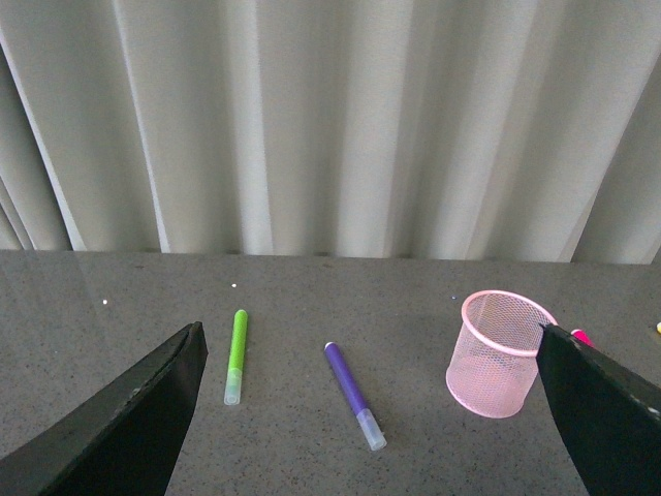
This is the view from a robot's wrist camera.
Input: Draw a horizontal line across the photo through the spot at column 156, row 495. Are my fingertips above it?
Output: Yes.
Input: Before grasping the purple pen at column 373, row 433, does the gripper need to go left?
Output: No.
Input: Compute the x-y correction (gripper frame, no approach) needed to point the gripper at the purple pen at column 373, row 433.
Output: Right 3.2 centimetres, down 26.8 centimetres.
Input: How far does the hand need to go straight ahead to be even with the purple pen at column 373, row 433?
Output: 17.1 centimetres.
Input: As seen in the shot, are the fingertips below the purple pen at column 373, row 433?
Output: No.
